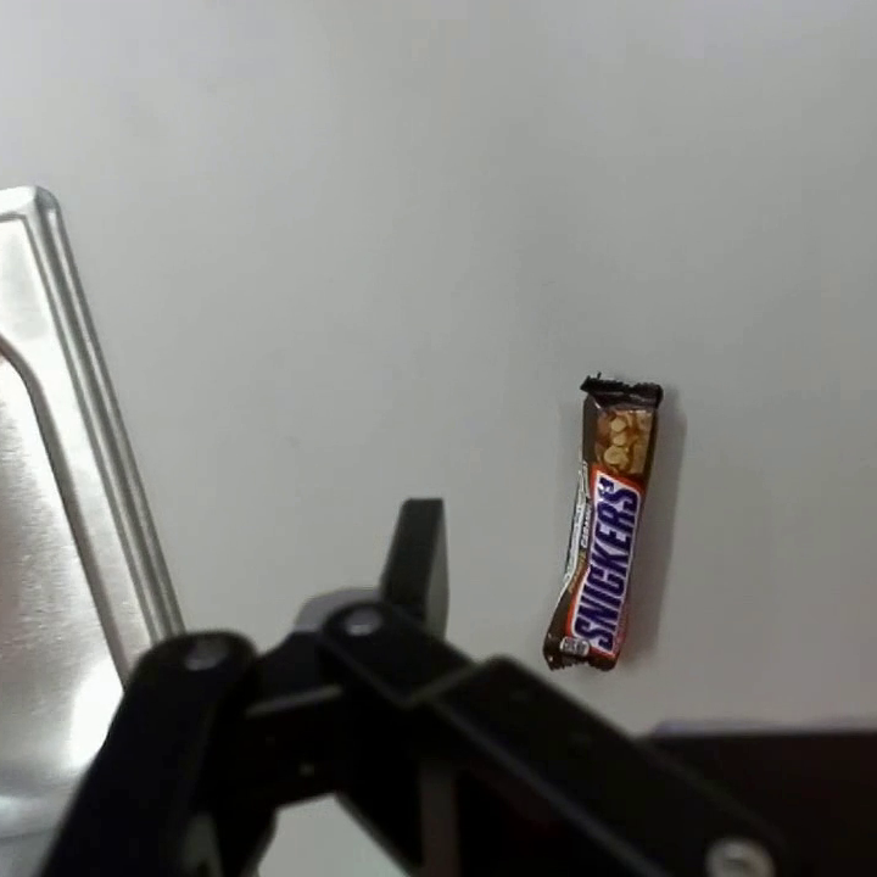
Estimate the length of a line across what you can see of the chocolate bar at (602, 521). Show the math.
Physical span ~ 12.3 cm
Endpoints: (582, 663), (622, 382)
Span in the image = sqrt((622 - 582)**2 + (663 - 382)**2) = 284 px
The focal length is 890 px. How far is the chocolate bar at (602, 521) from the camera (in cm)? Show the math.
Distance from the camera = focal length * physical span / span in the image = 890 * 12.3 / 284 = 38.5 cm
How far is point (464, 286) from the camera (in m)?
0.365
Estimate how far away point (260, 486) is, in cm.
38.4
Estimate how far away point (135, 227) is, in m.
0.355
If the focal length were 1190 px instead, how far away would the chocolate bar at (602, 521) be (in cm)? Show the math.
Distance from the camera = focal length * physical span / span in the image = 1190 * 12.3 / 284 = 51.5 cm
